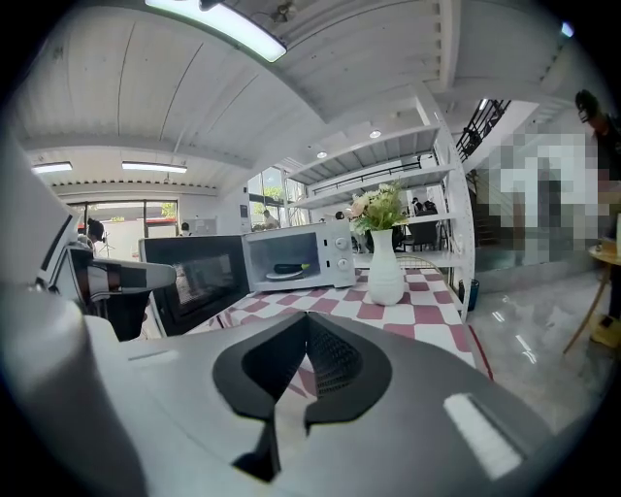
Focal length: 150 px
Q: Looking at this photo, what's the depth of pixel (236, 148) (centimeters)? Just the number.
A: 239
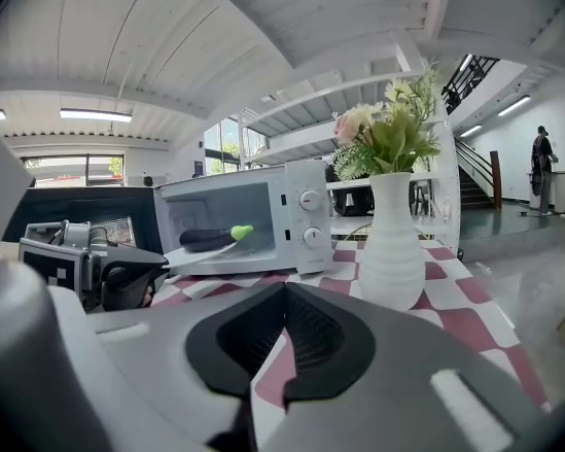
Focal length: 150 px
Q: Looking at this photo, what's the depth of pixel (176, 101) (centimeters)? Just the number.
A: 189
